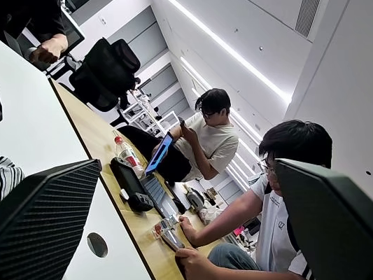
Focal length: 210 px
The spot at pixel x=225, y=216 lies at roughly 93 cm from the camera.
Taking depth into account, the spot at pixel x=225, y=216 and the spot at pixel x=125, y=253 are 60 cm apart.
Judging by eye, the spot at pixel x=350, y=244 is 5 cm from the camera.
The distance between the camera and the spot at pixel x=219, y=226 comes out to 92 cm.
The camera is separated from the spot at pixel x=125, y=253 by 43 cm.
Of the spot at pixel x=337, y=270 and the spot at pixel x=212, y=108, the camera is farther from the spot at pixel x=212, y=108.
